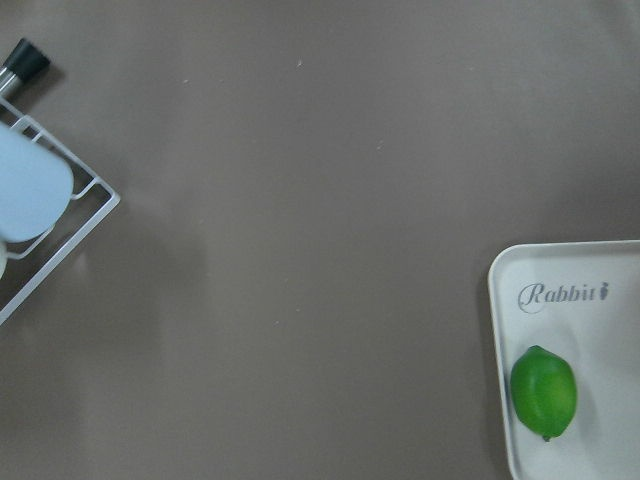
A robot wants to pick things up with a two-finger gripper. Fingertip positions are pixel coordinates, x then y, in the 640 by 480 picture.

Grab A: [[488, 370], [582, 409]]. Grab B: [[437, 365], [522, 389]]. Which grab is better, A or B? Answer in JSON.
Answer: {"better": "A", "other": "finger_hits_object"}

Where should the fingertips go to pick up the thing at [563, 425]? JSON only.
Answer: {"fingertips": [[526, 443], [548, 342]]}

